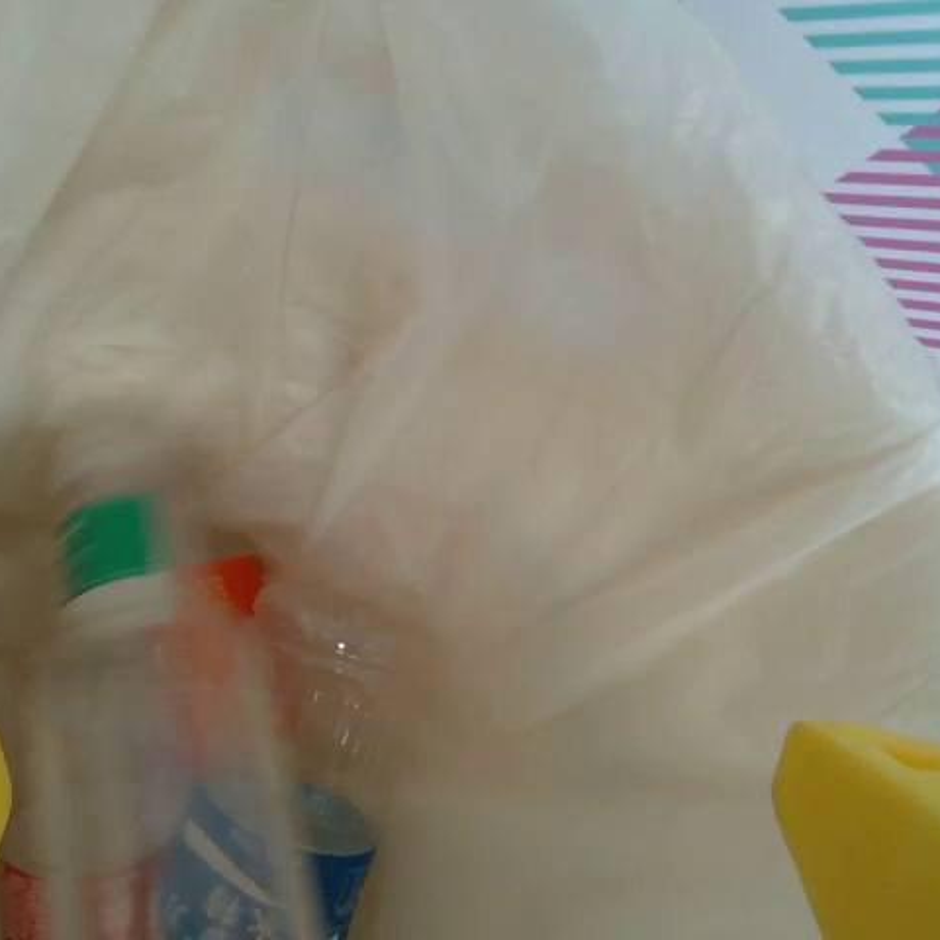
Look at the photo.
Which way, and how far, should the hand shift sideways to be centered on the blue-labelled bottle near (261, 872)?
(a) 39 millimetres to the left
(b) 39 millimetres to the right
a

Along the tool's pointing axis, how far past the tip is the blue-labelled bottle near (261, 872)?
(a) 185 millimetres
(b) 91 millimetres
b

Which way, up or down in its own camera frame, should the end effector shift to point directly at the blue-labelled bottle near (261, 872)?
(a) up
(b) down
b

